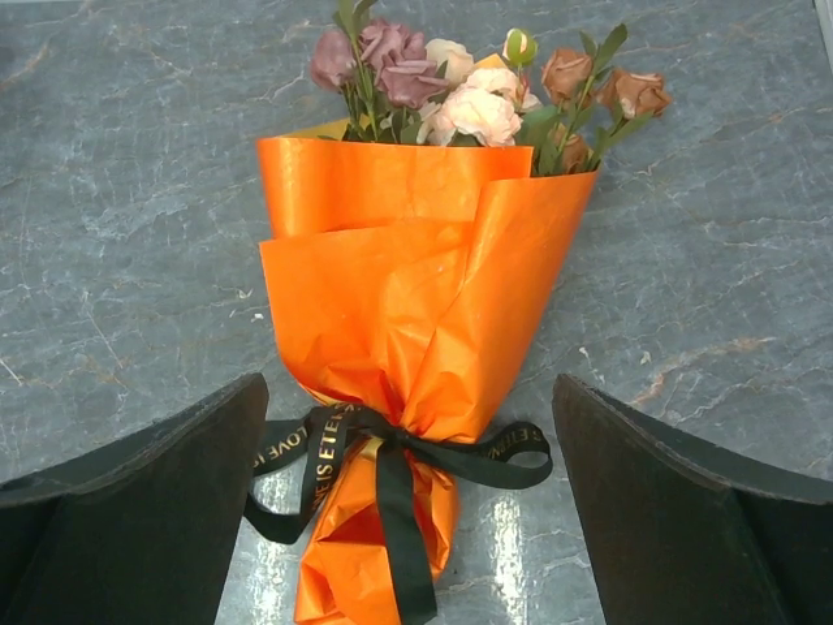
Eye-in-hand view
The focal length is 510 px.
the orange paper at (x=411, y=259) vs the black ribbon closer to fingers: The black ribbon.
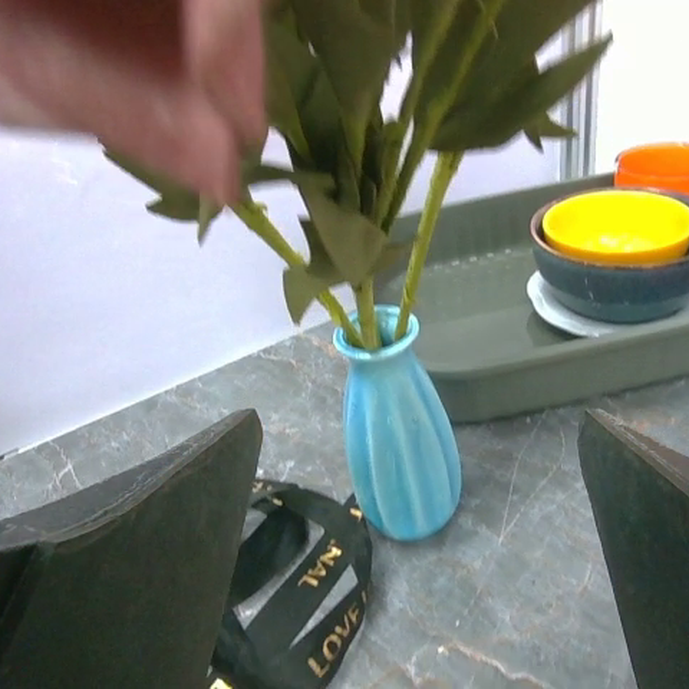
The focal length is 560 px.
the cup at (x=685, y=168) vs the bowl at (x=603, y=226) closer to fingers: The bowl.
